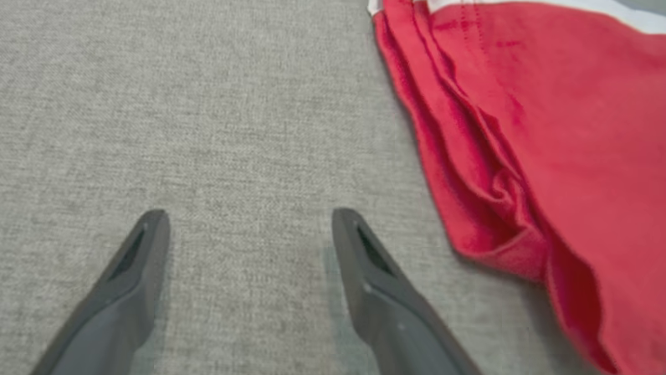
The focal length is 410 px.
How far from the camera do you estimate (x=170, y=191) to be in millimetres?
111

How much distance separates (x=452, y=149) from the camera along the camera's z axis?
133mm

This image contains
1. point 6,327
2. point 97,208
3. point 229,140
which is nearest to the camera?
point 6,327

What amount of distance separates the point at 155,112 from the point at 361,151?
0.223 feet

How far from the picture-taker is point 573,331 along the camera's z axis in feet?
0.35

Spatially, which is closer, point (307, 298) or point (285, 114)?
point (307, 298)

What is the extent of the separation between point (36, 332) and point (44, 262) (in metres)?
0.02

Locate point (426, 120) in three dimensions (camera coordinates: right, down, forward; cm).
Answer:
(3.0, -2.2, 14.4)

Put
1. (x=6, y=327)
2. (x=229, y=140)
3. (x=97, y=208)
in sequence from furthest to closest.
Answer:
(x=229, y=140)
(x=97, y=208)
(x=6, y=327)

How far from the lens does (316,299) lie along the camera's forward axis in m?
0.10

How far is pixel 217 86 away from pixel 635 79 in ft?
0.52

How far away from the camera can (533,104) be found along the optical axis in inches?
6.03

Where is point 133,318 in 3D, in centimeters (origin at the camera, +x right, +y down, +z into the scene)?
(-3.8, 2.5, 7.3)

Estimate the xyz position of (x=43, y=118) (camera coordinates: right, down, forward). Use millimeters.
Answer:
(-91, -22, 116)

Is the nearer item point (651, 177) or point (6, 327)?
point (6, 327)

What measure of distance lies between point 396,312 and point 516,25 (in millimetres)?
133

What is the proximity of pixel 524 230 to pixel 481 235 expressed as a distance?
1.1cm

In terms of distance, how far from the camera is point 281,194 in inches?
4.68

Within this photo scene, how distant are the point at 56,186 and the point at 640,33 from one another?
0.23m

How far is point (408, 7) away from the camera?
0.571ft

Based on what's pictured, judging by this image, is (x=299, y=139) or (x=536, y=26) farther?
(x=536, y=26)

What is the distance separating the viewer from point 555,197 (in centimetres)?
12.8

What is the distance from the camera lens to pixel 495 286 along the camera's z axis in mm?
118
